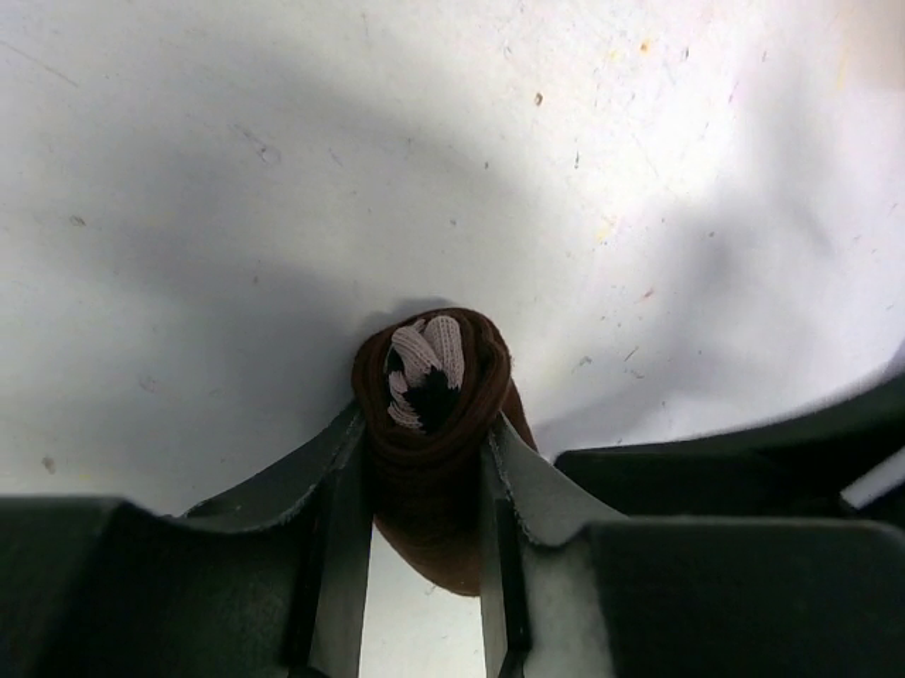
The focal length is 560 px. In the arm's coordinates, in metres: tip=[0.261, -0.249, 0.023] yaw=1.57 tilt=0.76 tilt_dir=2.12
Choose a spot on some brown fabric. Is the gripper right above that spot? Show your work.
Brown fabric: pixel (422, 476)
Spot straight below the gripper: (396, 382)
Gap right in the picture ≈ -0.018 m, after correcting for the viewing angle (in raw pixels, the point is right of the landing spot)
Gap up in the picture ≈ 0.002 m
Picture right, in the arm's axes = (cos(yaw), sin(yaw)) = (cos(1.57), sin(1.57)) = (0.001, 1.000)
Picture up, in the arm's axes = (-sin(yaw), cos(yaw)) = (-1.000, 0.001)
Move = gap right × picture right + gap up × picture up = -0.018 × (0.001, 1.000) + 0.002 × (-1.000, 0.001) = (-0.002, -0.018) m
Target = tip + move = (0.261, -0.249) + (-0.002, -0.018) = (0.259, -0.267) m
Distance to move = √((-0.002)² + (-0.018)²) = 0.018 m
Lined up (within 0.02 m)? 0.018 < 0.02, so yes
